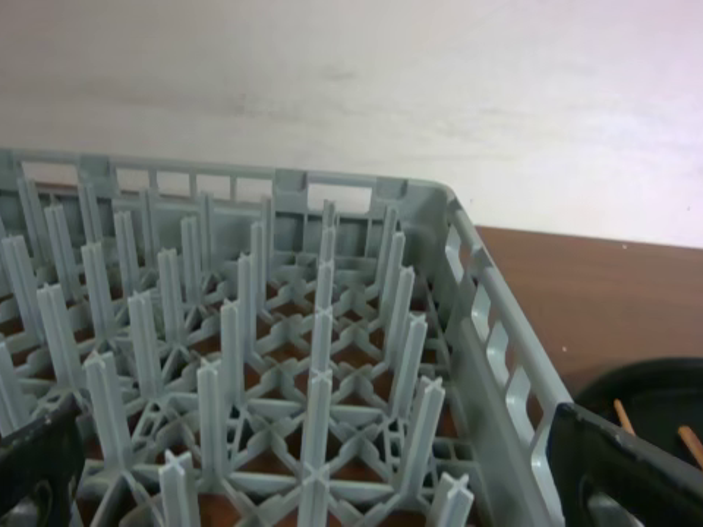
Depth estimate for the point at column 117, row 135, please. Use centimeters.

59.4 centimeters

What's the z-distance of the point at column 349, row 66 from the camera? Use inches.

21.7 inches

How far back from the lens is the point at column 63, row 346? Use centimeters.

27.6 centimeters

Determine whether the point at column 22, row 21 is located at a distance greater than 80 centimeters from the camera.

No

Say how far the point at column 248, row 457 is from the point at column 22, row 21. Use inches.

22.9 inches

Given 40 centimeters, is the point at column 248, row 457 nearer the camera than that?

Yes

